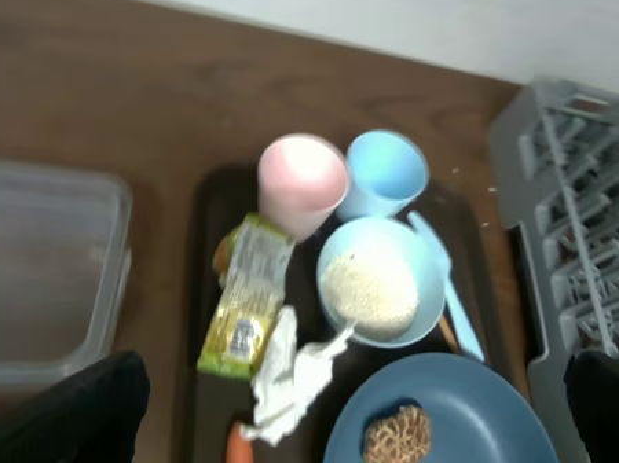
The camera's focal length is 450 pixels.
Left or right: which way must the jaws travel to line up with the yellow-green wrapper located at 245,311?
left
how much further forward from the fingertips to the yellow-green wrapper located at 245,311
21.5 cm
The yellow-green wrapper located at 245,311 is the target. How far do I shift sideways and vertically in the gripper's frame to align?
9.2 cm to the left, 15.2 cm down
